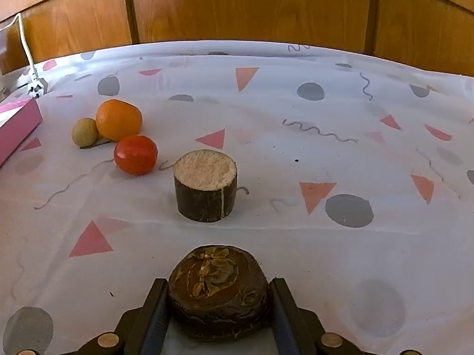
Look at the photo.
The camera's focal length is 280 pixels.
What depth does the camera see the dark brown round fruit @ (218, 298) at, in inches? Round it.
Its depth is about 4 in.
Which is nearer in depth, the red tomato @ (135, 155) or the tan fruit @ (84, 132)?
I'd say the red tomato.
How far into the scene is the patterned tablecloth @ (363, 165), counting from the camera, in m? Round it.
0.19 m from the camera.
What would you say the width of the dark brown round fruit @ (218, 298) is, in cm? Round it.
Roughly 4 cm.
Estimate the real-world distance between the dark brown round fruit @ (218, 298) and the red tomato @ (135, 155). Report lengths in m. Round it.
Around 0.12 m.
